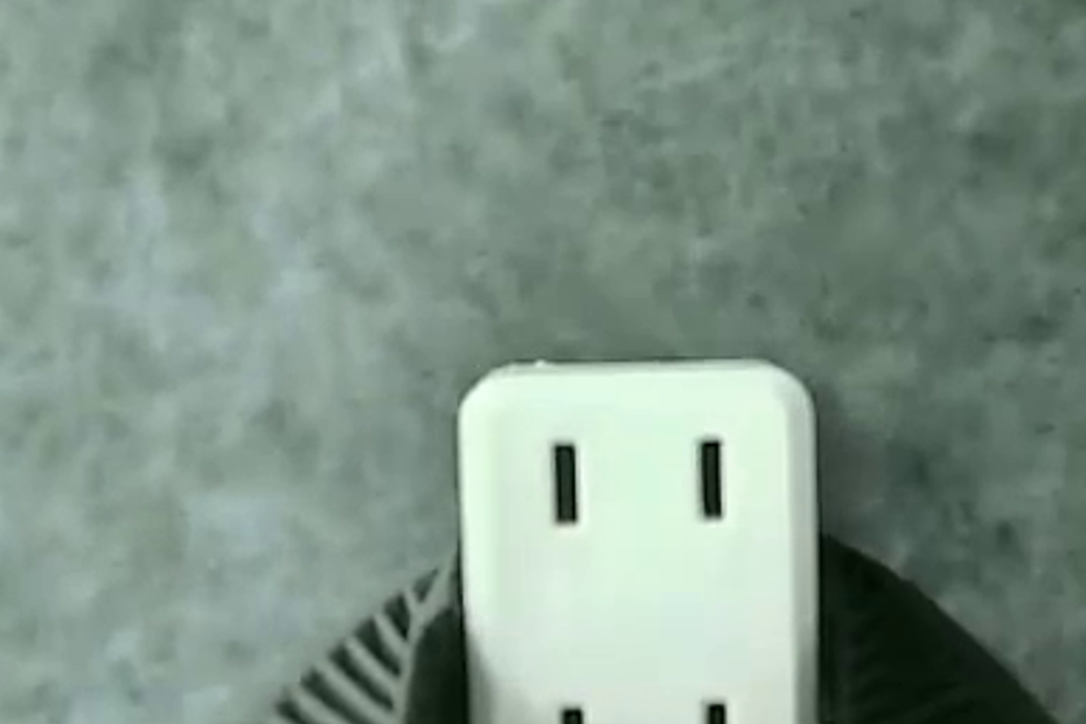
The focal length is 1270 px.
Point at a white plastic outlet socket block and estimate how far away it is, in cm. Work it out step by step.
Pixel: (638, 495)
Edge pixels: (470, 680), (812, 680)
Size in the image = 812 - 470 = 342 px
Actual size: about 2.7 cm
Depth = focal length * actual size / size in the image = 1270 * 2.7 / 342 = 10.0 cm
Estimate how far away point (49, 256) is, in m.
0.112
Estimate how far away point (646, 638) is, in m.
0.101
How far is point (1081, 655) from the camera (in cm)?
12.0
